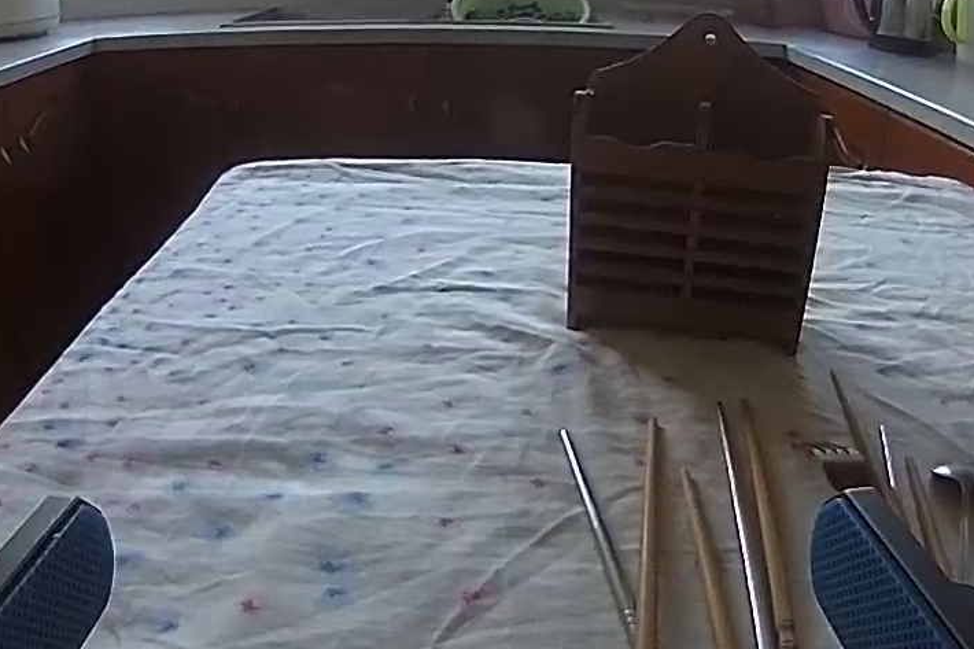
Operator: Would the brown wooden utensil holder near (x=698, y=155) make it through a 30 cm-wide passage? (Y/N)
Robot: Y
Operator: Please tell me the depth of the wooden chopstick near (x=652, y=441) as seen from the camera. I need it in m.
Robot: The depth of the wooden chopstick near (x=652, y=441) is 0.382 m.
